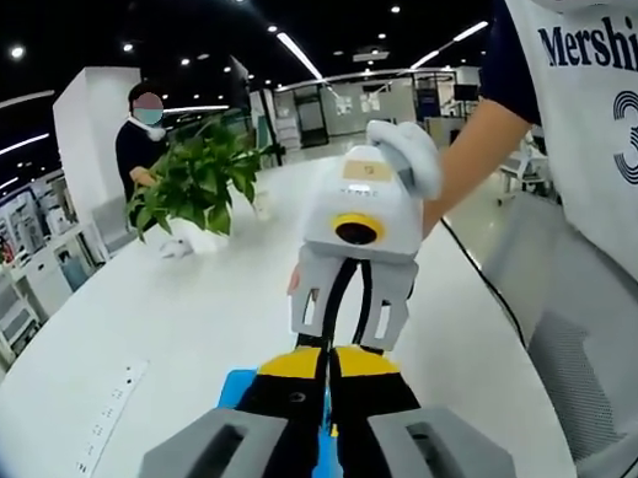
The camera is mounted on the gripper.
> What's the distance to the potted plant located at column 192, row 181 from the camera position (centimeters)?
52.7 cm
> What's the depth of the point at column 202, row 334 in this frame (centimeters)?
39.6 cm
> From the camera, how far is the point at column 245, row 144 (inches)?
25.7 in
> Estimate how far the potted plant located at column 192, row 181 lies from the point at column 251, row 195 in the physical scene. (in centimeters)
19.4 cm
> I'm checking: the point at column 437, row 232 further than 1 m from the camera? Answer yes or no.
No
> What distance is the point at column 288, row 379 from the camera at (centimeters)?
8.5 cm
